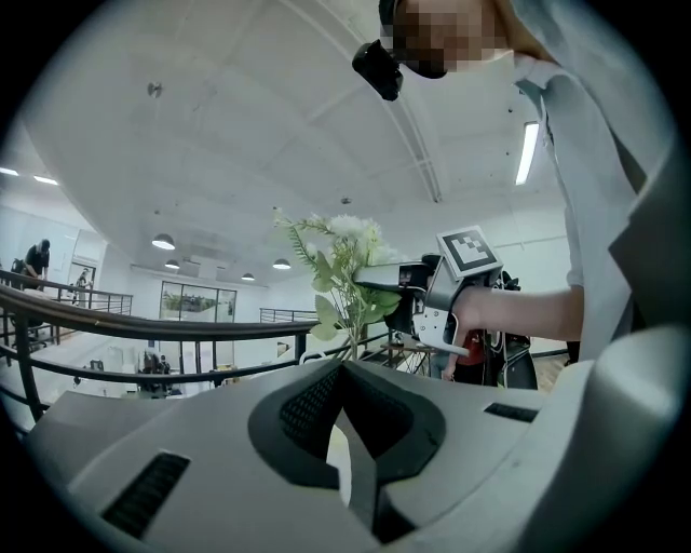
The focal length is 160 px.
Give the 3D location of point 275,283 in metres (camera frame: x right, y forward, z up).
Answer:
(-2.828, 6.258, -0.260)

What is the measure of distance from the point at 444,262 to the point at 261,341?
24.314 ft

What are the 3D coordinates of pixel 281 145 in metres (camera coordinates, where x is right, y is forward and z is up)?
(-1.052, 2.118, 2.149)

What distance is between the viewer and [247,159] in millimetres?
2275

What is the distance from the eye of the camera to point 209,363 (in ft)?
17.218

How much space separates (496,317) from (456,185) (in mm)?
3846

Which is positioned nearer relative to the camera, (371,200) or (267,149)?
(267,149)

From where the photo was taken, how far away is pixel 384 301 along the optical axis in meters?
0.232

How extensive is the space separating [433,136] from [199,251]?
6.854 m

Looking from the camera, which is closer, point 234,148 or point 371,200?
point 234,148

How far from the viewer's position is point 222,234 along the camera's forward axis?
14.639ft

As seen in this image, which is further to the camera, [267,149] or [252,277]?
[252,277]

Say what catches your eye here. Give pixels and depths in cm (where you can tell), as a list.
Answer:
- vase (337,463)
- flowers (343,271): 25.2 cm

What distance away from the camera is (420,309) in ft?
0.663

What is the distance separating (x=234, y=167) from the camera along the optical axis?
2.389 metres

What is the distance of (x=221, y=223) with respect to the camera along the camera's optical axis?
12.790 ft

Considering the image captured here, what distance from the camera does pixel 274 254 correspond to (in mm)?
5752

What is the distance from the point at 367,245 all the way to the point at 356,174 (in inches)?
126.86
